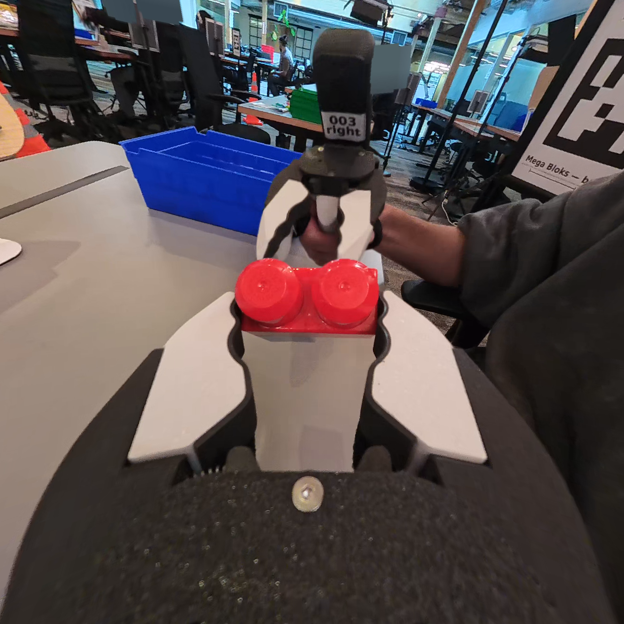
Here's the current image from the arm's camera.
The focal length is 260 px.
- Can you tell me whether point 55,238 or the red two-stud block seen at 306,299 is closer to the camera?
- It looks like the red two-stud block seen at 306,299 is nearer.
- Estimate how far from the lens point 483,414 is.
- It's roughly 2.7in from the lens.
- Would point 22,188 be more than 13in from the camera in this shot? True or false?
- true
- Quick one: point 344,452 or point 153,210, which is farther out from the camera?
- The farther one is point 153,210.
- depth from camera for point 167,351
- I'd say 3.4in.
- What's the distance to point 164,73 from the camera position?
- 109.8in, roughly.
